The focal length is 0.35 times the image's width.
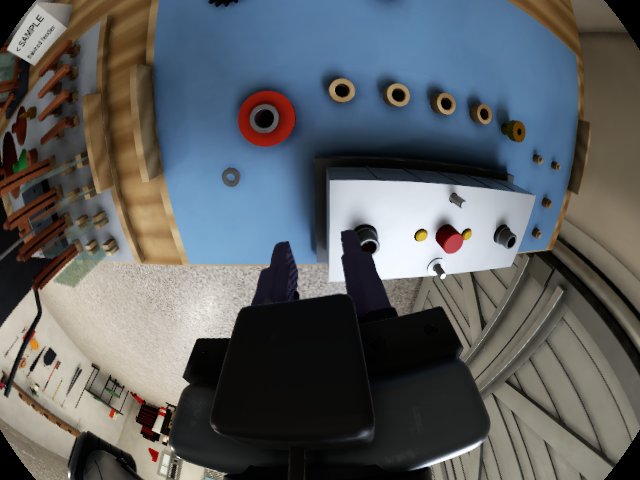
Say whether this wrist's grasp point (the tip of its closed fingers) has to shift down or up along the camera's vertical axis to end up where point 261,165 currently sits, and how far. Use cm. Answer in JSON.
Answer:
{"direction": "up", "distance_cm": 8.8}

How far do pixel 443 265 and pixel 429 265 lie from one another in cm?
1.8

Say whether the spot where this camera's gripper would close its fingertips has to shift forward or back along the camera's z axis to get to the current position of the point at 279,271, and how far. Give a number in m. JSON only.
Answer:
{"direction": "back", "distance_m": 0.035}

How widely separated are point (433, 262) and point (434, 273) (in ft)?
0.05

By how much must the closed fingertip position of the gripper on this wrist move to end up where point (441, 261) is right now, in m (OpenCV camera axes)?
(0.124, 0.013, 0.046)

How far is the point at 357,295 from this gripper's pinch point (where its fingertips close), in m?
0.07

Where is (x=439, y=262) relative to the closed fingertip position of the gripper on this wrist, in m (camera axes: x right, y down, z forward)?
(0.122, 0.014, 0.046)

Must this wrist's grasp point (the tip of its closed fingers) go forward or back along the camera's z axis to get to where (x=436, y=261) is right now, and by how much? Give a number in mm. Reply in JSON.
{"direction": "forward", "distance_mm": 45}

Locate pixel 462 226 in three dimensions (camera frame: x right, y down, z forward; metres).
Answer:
(0.138, -0.013, 0.186)

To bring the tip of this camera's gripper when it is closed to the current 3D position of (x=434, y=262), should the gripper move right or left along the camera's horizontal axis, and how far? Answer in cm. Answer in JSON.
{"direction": "right", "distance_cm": 11.6}

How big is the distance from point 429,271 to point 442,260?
1.8cm

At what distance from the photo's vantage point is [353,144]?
0.705 ft

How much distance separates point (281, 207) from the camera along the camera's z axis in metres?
0.25

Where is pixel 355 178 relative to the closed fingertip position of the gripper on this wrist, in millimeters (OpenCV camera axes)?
(29, -57, 12)

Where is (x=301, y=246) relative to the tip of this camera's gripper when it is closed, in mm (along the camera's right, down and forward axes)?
(-21, -1, 116)

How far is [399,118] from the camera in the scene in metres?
0.20

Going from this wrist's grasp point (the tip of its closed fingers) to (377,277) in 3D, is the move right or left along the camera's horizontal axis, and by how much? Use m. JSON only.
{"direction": "right", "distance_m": 0.028}

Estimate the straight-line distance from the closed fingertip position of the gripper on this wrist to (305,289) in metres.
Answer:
1.29

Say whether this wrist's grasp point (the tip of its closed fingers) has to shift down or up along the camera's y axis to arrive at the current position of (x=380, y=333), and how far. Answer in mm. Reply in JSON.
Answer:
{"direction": "down", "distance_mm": 21}

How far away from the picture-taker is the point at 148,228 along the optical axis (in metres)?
0.27
